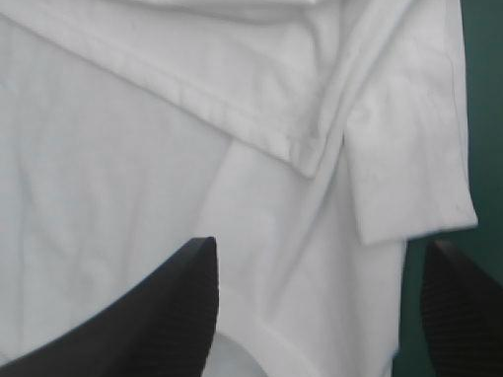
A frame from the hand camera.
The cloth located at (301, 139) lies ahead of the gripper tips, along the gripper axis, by 16.3 cm.
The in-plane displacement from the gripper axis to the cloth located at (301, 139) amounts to 1.0 cm to the left and 2.4 cm down.
